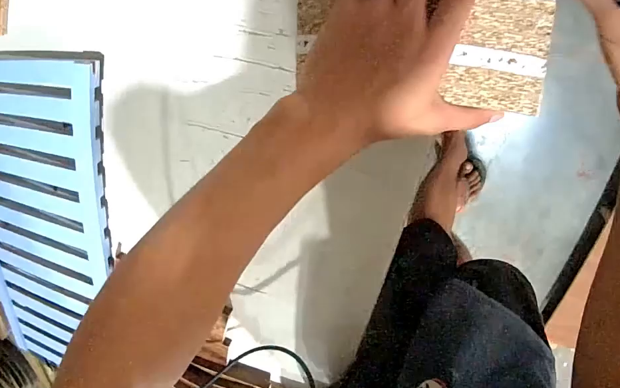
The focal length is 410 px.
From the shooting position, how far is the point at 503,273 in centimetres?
66.1

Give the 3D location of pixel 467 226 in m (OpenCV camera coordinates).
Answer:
(0.484, 0.091, 1.196)

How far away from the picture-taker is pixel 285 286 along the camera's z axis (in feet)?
1.60

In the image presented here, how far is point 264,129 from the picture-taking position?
270 millimetres

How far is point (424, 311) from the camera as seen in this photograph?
0.48 m

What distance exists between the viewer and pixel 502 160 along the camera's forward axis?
1134 mm

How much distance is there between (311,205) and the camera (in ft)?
1.40

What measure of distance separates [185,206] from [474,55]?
0.22 m

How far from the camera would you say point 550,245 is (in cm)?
114.7

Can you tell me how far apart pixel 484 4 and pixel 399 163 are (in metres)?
0.17

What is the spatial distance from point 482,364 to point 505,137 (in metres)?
0.88

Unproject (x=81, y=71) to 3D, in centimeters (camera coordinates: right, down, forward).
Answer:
(-25.2, -14.3, 38.8)

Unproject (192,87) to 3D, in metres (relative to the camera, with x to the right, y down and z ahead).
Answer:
(-0.122, -0.113, 0.402)

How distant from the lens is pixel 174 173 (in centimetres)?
45.3

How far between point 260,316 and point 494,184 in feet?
2.98

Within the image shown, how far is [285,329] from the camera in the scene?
506 millimetres
